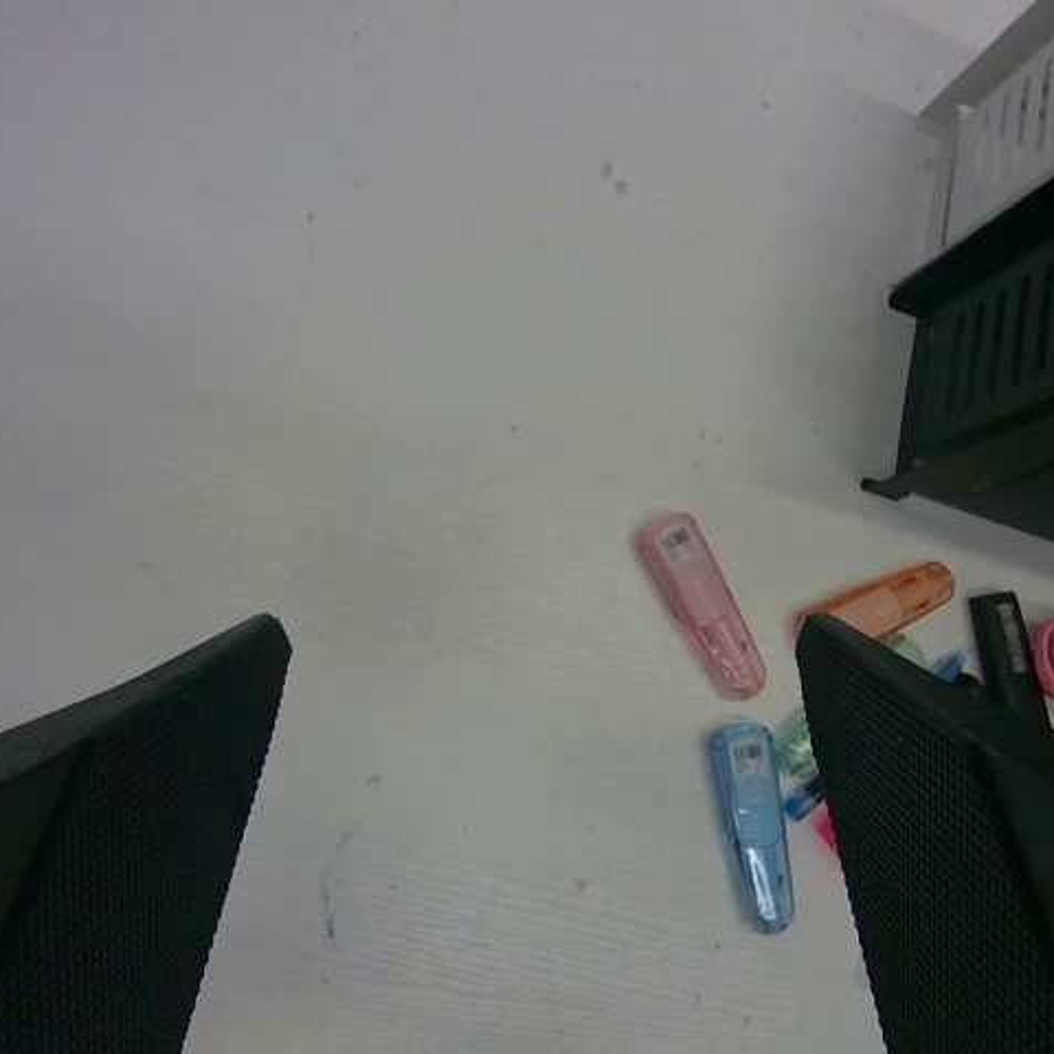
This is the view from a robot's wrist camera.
[request] Would the pink highlighter located at column 675, row 550 go between two walls 5.3 centimeters apart? (Y/N)
[reply] Y
[request] How much distance separates the camera from the orange highlighter located at column 879, row 609 in centimeters?
[reply] 38.6
[request] How much is the distance from the pink highlighter located at column 675, row 550 to the orange highlighter located at column 879, row 609 in centimeters?
[reply] 10.1
